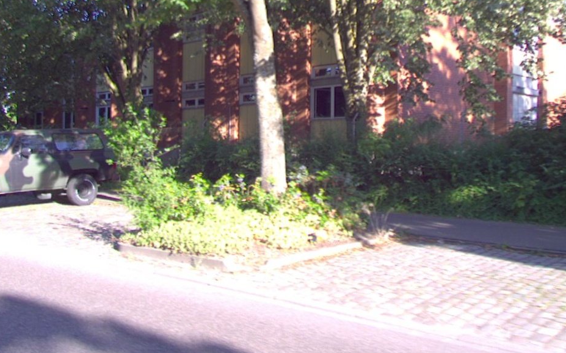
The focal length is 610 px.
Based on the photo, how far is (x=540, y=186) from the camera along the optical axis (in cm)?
1178

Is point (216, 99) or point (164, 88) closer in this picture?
point (216, 99)

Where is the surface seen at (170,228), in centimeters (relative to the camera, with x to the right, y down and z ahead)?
(-162, 72, 878)

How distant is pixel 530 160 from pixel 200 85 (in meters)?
22.6

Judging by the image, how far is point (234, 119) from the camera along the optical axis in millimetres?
30483

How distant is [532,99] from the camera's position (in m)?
31.1

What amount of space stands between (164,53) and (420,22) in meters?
19.1

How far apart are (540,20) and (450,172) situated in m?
9.26

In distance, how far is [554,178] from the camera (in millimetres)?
11690

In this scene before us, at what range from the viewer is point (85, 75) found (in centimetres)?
3257

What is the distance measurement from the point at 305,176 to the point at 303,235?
1821mm

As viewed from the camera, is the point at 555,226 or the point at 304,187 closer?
the point at 304,187

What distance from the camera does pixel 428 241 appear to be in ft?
33.4

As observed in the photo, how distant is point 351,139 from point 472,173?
344cm

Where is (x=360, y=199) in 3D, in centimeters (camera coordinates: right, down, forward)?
(130, 37, 1035)

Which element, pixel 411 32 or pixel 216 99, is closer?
pixel 411 32

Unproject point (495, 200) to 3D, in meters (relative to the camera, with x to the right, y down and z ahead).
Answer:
(4.27, 0.47, 12.45)

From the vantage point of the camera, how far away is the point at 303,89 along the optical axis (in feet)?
89.0

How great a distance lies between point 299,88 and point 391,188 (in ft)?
45.2

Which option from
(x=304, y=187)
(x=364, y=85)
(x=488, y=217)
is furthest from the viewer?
(x=364, y=85)

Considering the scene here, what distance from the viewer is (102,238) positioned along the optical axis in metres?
10.8

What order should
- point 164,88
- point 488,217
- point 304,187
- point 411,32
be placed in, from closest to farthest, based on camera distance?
point 304,187 < point 488,217 < point 411,32 < point 164,88

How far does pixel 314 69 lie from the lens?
89.2ft
